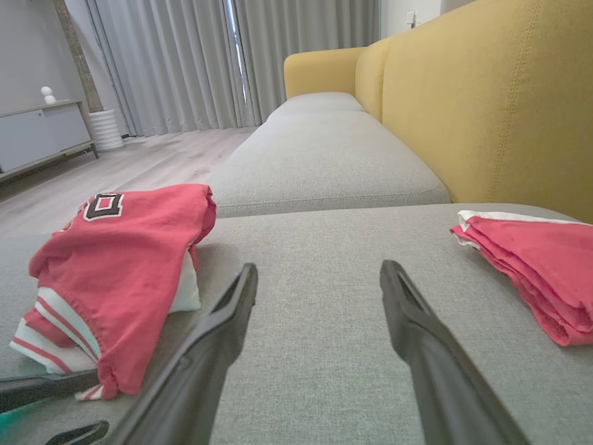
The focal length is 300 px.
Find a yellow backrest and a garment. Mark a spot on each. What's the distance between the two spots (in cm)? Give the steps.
Yellow backrest: pixel (524, 92), depth ≈ 46.2 cm
Garment: pixel (122, 266), depth ≈ 22.0 cm
Difference across the image ≈ 53.3 cm
Depth difference = 46.2 - 22.0 = 24.2 cm
Distance = √(difference across the image² + depth difference²) = √(53.3² + 24.2²) = 58.5 cm
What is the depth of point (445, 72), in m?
0.674
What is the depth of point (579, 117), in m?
0.460
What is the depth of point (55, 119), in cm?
225.4
